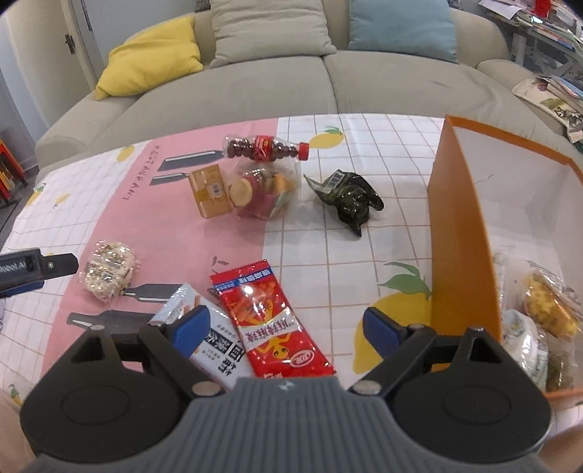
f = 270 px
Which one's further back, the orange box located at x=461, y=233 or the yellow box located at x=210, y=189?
The yellow box is more distant.
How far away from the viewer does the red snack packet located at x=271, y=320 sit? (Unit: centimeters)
It's roughly 23.8cm from the lens.
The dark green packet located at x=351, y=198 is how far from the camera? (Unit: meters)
Roughly 0.305m from the viewpoint.
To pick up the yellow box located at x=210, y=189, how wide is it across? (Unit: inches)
Something like 1.6in.
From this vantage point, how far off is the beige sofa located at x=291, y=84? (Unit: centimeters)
Its depth is about 61.8cm.
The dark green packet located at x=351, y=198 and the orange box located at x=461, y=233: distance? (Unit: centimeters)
Around 13.9cm, point to point.
